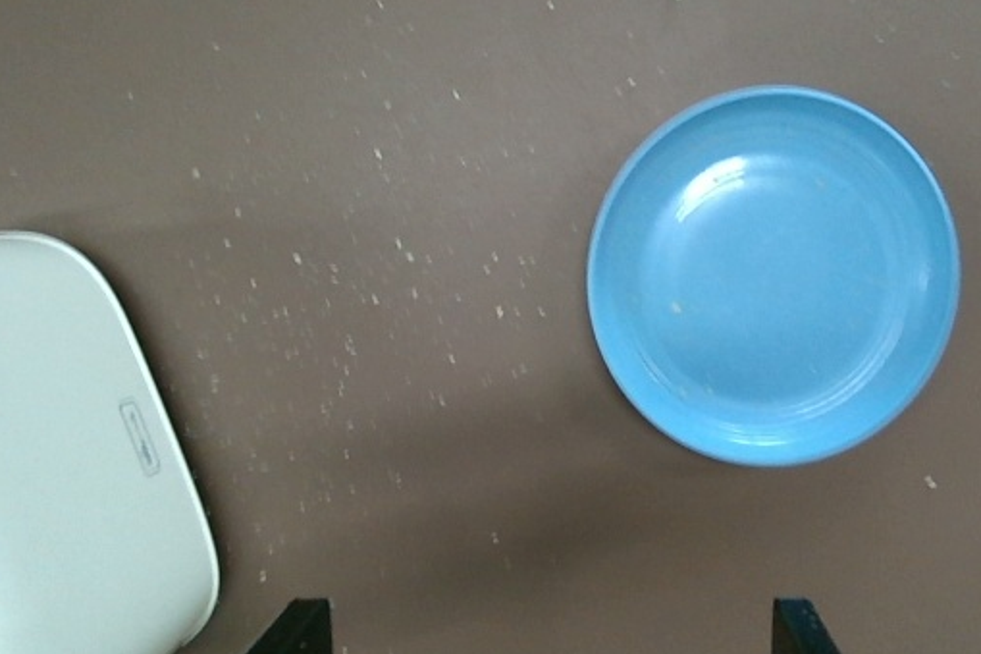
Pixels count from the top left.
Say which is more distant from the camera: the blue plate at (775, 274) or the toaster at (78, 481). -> The blue plate.
